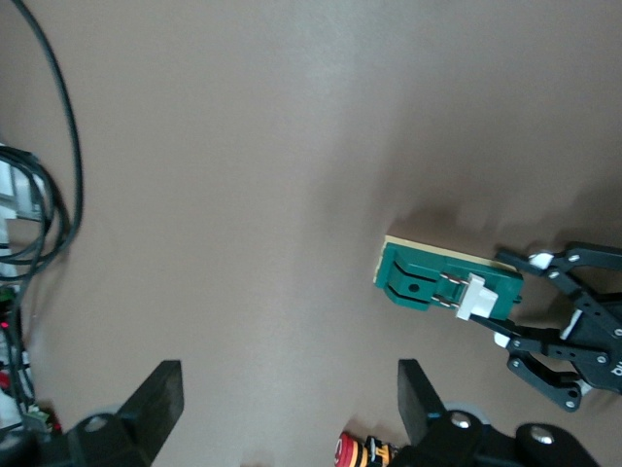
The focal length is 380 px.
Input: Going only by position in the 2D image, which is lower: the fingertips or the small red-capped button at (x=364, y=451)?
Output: the small red-capped button at (x=364, y=451)
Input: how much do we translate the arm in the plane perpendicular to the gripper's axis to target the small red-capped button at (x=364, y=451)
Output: right 74mm, then down 226mm
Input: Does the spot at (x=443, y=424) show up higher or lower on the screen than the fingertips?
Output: lower
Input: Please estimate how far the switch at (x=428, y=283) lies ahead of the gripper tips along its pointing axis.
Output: ~143mm
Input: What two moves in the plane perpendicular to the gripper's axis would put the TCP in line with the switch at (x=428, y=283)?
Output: right 105mm, then up 4mm
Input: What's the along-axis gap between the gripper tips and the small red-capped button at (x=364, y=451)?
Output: ~251mm
